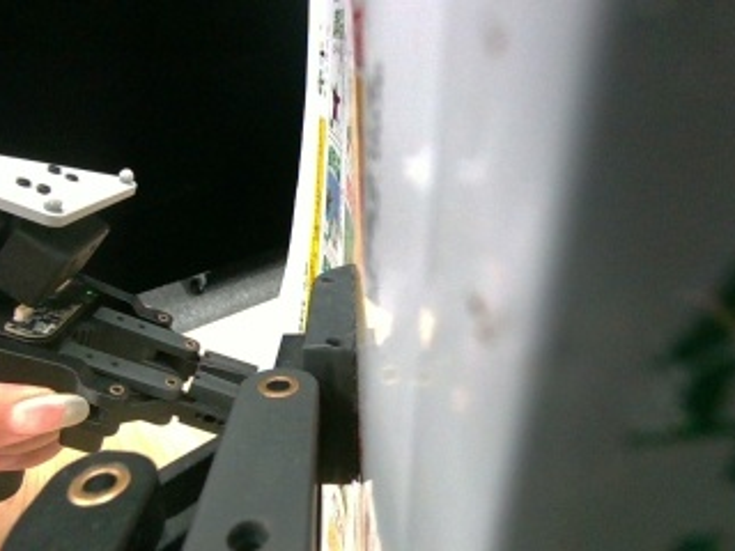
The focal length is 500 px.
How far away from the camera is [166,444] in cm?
31.5

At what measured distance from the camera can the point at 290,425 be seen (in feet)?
0.240

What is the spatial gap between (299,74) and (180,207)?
0.461 meters

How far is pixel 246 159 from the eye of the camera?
4.311 ft

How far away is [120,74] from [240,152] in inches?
13.30

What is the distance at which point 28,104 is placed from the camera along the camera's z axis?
953mm

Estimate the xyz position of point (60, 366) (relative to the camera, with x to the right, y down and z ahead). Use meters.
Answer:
(-0.117, 0.035, 0.186)

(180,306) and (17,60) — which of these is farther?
(180,306)

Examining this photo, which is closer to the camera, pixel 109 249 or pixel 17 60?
pixel 17 60

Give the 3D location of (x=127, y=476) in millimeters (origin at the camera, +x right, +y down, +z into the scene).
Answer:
(-32, 27, 65)

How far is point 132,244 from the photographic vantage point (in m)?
1.240

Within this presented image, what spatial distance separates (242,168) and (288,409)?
1321mm

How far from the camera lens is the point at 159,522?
0.218ft

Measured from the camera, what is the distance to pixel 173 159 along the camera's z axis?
1193 millimetres

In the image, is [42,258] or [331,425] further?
[42,258]

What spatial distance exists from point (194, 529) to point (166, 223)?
52.08 inches

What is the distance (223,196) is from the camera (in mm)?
1332

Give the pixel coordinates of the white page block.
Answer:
(465, 285)
